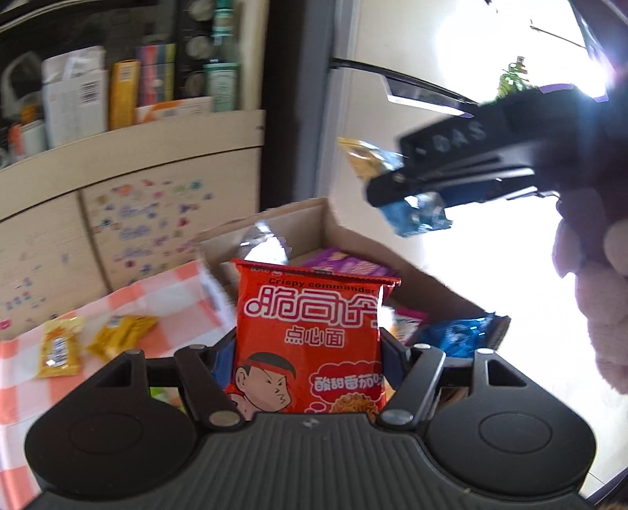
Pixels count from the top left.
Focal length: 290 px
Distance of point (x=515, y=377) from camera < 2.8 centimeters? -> no
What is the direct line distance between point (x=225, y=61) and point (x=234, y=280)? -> 31.8 centimeters
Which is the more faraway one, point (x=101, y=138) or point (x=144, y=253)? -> point (x=144, y=253)
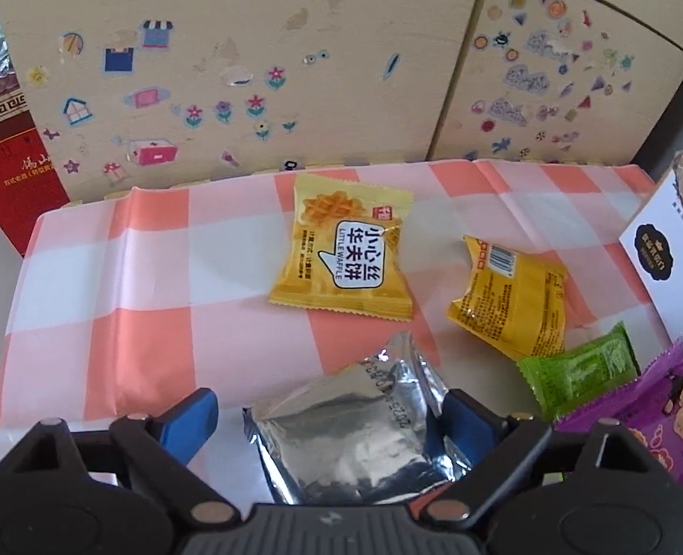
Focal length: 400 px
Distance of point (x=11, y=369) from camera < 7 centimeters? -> no
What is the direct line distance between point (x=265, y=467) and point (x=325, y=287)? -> 9.2 centimeters
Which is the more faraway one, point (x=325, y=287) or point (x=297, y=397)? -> point (x=325, y=287)
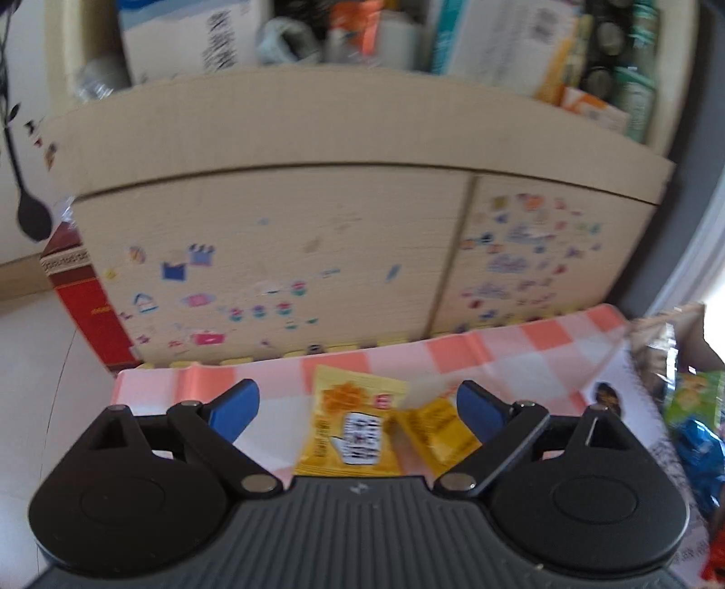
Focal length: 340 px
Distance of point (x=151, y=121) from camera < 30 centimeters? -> yes
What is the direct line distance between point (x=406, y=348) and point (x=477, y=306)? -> 7.7 centimeters
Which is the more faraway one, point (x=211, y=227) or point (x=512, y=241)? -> point (x=512, y=241)
